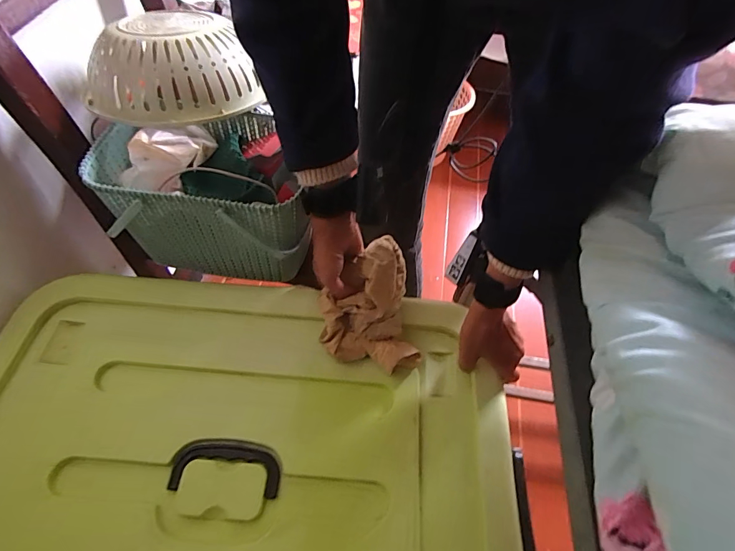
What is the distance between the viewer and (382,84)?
1.354ft

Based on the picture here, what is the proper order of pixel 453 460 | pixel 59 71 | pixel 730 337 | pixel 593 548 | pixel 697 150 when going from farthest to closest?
pixel 59 71 > pixel 453 460 > pixel 697 150 > pixel 593 548 > pixel 730 337

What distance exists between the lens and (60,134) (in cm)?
47.1

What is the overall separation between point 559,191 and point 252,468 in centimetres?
42.8

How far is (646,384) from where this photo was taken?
0.201 m

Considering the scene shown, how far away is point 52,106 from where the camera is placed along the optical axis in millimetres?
457

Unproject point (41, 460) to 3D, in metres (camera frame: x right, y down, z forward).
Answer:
(-0.360, 0.205, 0.437)

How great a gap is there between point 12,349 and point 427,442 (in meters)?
0.524

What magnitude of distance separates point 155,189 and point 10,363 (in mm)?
276

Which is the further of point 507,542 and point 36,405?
point 36,405

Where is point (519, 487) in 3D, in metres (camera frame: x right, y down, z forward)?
(0.170, 0.237, 0.442)

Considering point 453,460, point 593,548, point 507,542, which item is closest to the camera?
point 593,548

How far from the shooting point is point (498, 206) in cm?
37.7

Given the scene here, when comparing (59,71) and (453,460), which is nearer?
(453,460)

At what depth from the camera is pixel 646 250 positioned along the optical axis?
0.288 metres

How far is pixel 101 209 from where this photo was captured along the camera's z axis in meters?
0.572

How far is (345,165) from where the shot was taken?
0.428 meters

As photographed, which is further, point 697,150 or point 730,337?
point 697,150

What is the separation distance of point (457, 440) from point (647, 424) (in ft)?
1.014

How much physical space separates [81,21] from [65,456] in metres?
0.570

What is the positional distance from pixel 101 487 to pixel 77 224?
38.7 cm

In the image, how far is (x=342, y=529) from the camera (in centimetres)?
43.0

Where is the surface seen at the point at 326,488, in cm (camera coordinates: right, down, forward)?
(-4.6, 24.3, 45.0)
